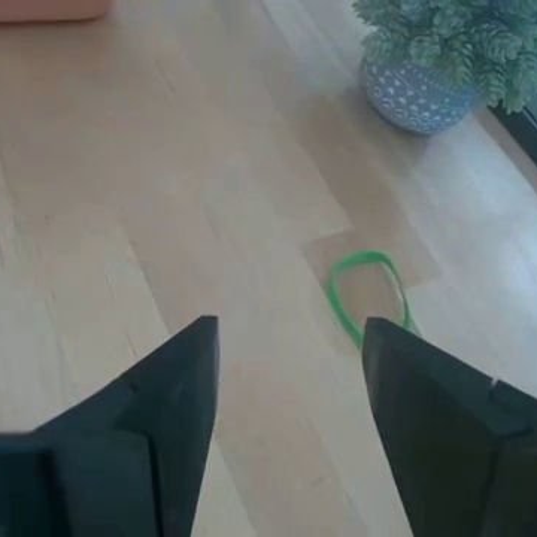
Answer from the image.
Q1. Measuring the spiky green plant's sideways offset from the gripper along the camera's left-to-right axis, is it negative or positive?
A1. positive

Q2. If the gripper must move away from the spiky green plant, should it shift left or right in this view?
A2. left

